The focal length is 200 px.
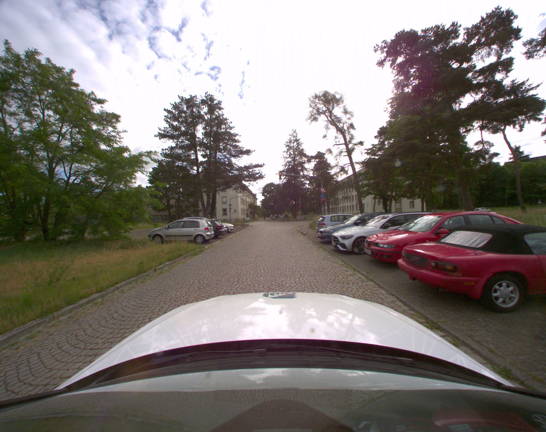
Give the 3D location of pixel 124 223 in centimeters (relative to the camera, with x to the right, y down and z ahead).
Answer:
(-776, 41, 1039)

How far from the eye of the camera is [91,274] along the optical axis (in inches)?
220

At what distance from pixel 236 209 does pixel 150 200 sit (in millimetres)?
49832

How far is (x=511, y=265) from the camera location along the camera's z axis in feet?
10.1

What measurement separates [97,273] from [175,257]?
2.51 m

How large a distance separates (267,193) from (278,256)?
64.4 meters

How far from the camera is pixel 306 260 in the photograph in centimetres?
683

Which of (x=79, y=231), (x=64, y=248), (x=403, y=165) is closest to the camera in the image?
(x=64, y=248)

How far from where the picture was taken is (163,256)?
7722mm

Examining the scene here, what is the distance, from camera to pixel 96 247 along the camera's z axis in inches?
395

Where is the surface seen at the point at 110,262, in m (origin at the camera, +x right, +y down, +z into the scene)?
(-6.08, 1.69, 7.44)

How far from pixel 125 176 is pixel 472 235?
1293 centimetres

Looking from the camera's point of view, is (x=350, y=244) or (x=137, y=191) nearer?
(x=350, y=244)

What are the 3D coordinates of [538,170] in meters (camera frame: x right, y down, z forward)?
(85.89, -14.22, 66.99)

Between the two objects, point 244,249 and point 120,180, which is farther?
point 120,180

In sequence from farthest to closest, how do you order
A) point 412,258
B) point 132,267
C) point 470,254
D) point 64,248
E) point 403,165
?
point 403,165 > point 64,248 > point 132,267 > point 412,258 > point 470,254

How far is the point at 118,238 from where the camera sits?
1152 cm

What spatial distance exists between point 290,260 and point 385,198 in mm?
36136

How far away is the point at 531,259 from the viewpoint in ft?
10.2

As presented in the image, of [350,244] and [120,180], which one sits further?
[120,180]

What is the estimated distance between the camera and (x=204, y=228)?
483 inches

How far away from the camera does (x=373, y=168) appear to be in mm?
14337

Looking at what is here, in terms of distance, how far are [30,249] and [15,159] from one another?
4447mm
